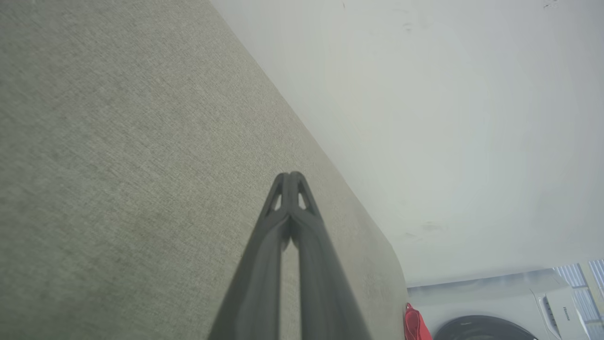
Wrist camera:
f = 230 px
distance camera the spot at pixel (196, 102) roughly 22.6 centimeters
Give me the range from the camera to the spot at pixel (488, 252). roughly 93.8 centimeters
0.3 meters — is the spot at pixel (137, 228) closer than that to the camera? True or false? true
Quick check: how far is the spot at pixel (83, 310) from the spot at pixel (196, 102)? roughly 17.7 centimeters
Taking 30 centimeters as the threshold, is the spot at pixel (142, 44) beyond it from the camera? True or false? false
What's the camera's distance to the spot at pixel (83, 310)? roughly 11.3 centimeters
